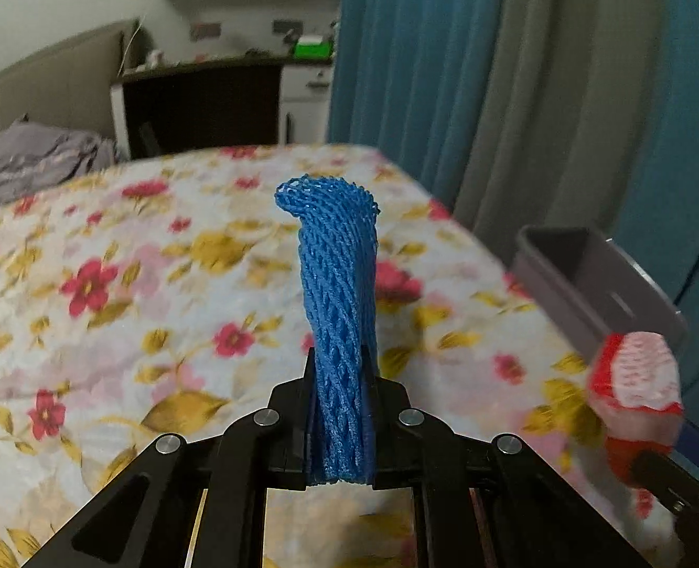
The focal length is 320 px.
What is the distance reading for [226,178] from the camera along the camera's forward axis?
0.418 m

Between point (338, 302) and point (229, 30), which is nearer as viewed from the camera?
point (338, 302)

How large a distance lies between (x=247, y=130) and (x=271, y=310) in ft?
4.327

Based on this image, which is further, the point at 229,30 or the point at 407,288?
the point at 229,30

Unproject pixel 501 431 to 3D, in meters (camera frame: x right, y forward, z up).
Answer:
(0.103, 0.182, -0.100)

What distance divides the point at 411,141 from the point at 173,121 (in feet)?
4.096

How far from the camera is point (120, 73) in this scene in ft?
3.199

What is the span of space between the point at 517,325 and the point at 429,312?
8.7cm

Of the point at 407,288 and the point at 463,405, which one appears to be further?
the point at 407,288

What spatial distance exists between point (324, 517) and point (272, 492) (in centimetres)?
3.1

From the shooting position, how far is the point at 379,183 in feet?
1.477

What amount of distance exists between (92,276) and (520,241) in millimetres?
434

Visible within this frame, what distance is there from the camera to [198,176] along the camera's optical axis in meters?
0.419

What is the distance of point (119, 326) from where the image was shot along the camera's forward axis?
203mm

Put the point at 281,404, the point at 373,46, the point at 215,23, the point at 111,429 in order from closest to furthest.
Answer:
1. the point at 281,404
2. the point at 111,429
3. the point at 373,46
4. the point at 215,23

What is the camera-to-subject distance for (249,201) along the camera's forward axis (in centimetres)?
37.1

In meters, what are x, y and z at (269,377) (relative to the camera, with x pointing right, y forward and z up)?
(-0.051, 0.197, -0.061)

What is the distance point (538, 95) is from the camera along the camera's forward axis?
0.356 meters

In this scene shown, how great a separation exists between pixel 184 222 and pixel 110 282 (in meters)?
0.117

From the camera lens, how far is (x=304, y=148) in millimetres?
545

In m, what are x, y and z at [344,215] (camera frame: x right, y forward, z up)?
(-0.002, 0.161, 0.035)

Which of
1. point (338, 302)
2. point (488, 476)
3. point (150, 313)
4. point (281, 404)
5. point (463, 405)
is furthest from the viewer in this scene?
point (150, 313)

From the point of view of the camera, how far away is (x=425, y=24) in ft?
1.743
